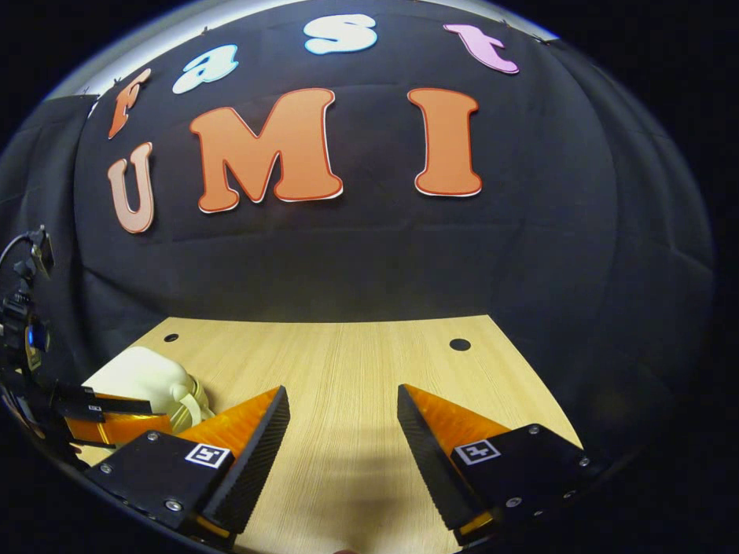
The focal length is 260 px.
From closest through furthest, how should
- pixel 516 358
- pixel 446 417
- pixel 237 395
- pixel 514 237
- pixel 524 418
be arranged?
pixel 446 417, pixel 524 418, pixel 237 395, pixel 516 358, pixel 514 237

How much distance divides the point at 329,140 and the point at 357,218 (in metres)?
0.196

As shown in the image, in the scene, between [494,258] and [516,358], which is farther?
[494,258]

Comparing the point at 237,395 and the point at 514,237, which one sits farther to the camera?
the point at 514,237

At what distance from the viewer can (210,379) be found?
43.4cm

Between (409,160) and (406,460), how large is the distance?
23.41 inches

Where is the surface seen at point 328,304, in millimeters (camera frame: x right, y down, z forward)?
(-103, 79, 629)

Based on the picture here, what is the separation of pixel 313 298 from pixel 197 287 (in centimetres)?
34.7

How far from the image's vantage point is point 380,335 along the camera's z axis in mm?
606

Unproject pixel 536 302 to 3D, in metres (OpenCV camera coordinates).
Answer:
(0.491, 0.078, 0.613)

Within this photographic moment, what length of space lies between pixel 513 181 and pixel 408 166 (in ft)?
0.810

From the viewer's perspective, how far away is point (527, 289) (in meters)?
0.595

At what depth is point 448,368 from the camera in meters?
0.480

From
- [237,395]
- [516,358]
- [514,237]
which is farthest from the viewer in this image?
[514,237]

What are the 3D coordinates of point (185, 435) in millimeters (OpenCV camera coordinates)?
(-78, 80, 66)

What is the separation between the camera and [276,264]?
0.567 m

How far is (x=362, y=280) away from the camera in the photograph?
23.30 inches

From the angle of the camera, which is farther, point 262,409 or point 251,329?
point 251,329

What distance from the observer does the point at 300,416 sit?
0.367 meters

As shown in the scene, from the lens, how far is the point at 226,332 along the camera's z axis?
0.618 m

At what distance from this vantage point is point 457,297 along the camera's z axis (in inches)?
24.23

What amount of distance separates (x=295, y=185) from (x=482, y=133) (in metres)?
0.419

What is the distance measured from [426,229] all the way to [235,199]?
0.425m
